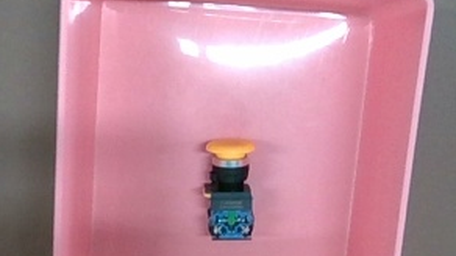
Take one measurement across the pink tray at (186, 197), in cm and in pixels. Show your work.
Real size ≈ 24.1 cm
Opposite edges: (57, 189), (403, 212)
Apparent size = √((403 - 57)² + (212 - 189)²) = 347 px
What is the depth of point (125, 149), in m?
0.505
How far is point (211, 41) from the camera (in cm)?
48.7
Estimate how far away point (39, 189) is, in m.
0.513
